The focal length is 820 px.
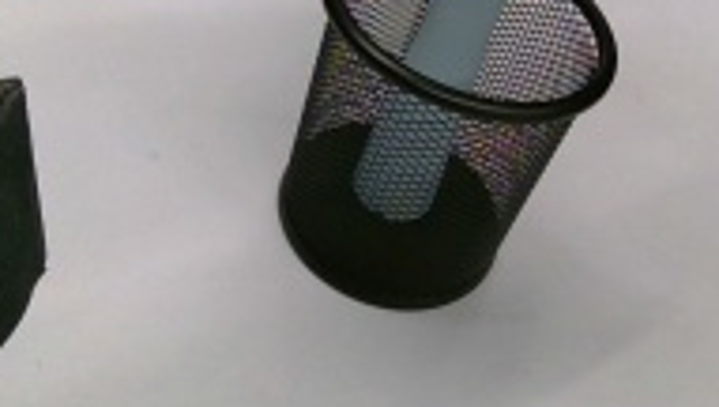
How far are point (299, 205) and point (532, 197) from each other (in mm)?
105

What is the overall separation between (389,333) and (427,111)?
92mm

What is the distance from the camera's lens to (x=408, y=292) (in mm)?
278

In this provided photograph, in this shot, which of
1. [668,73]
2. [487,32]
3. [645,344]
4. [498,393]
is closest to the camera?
[487,32]

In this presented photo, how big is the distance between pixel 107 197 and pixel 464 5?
0.139 metres

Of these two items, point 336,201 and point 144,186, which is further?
point 144,186

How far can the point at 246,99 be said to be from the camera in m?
0.329

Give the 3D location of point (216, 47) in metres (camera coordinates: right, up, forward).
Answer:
(-0.061, 0.067, 0.344)

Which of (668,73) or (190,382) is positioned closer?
(190,382)

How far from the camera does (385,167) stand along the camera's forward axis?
0.236m

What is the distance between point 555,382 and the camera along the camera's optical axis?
0.279 m

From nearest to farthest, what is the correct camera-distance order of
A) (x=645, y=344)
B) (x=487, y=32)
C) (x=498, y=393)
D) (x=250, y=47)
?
(x=487, y=32)
(x=498, y=393)
(x=645, y=344)
(x=250, y=47)

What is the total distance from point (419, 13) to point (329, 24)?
6.2 cm

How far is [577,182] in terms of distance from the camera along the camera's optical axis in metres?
0.343

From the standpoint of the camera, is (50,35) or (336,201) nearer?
(336,201)

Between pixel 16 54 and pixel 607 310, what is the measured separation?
245 mm

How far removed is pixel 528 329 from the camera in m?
0.290

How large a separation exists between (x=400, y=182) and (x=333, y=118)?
2.7 cm

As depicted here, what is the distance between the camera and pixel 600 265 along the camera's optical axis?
1.038ft

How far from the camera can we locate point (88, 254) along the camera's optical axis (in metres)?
0.268

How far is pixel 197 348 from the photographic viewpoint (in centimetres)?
25.7

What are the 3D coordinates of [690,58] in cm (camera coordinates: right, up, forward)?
(17.7, 7.7, 42.6)

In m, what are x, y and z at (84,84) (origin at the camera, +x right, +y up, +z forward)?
(-0.106, 0.046, 0.314)
